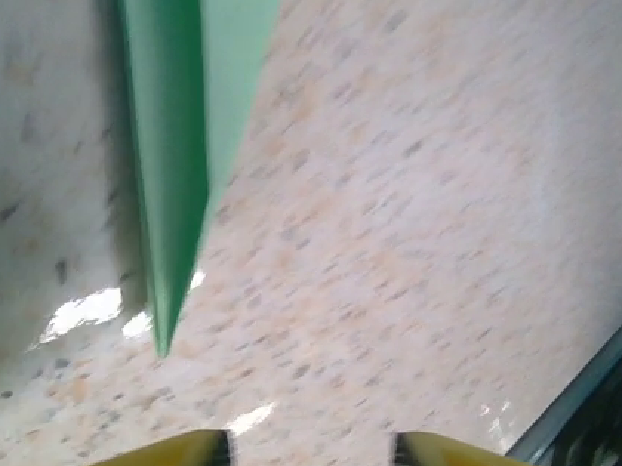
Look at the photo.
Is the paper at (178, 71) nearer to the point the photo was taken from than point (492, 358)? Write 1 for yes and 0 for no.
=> 1
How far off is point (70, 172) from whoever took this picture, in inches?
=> 3.8 in
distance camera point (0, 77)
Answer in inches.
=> 3.3 in
